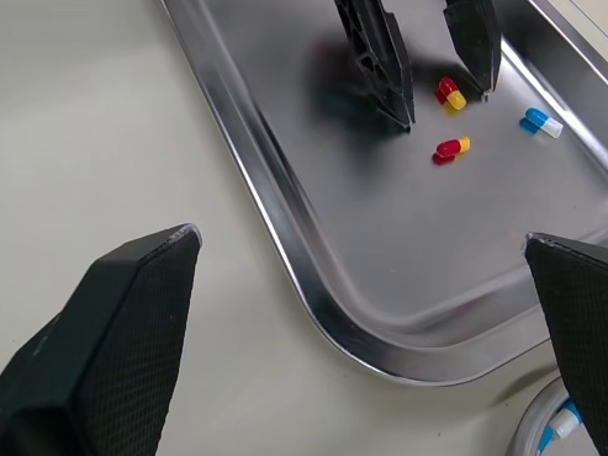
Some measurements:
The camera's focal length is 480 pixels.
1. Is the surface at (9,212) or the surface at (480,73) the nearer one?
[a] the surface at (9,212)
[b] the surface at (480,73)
[a] the surface at (9,212)
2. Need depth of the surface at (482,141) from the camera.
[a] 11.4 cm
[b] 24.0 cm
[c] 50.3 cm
[b] 24.0 cm
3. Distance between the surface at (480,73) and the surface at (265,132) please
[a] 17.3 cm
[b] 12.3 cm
[b] 12.3 cm
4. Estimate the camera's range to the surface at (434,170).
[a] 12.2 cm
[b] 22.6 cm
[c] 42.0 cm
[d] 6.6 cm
[b] 22.6 cm
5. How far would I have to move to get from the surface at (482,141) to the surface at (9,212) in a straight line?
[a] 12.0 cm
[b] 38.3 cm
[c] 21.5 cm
[c] 21.5 cm
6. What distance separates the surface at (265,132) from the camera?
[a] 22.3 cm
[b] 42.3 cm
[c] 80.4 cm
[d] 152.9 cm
[a] 22.3 cm
